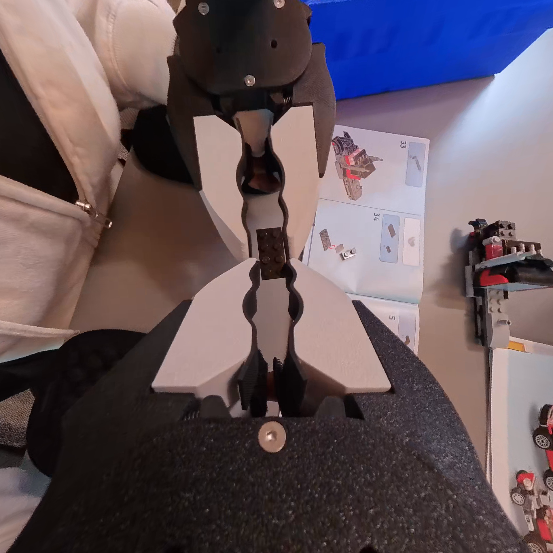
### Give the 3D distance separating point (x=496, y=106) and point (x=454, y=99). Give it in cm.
~5.2 cm

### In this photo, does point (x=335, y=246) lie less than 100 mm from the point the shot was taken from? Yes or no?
No

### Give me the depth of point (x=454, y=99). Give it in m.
~0.285 m

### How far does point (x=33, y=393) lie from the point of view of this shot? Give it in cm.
~23.5 cm

